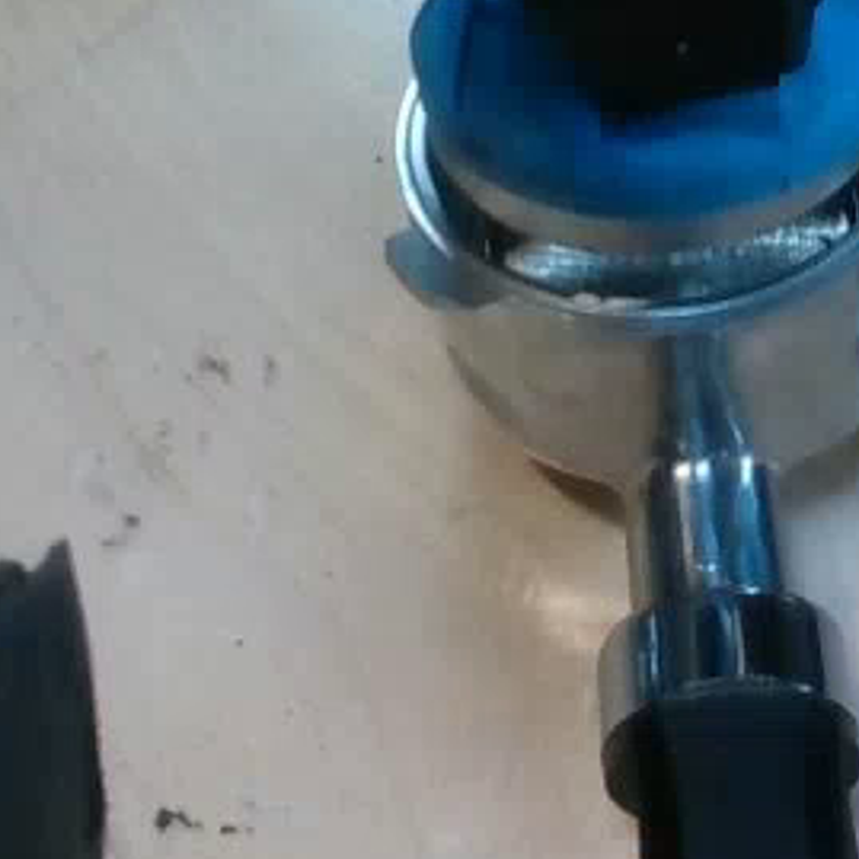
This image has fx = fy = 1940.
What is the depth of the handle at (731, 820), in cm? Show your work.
Actual size ≈ 2.0 cm
Edge pixels: (640, 826), (851, 814)
Size in the image = √((851 - 640)² + (826 - 814)²) = 211 px
Distance from the camera = focal length × actual size / size in the image = 1940 × 2.0 / 211 = 18.4 cm
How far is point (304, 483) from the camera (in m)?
0.235
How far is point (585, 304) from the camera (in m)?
0.196
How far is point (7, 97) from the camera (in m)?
0.274
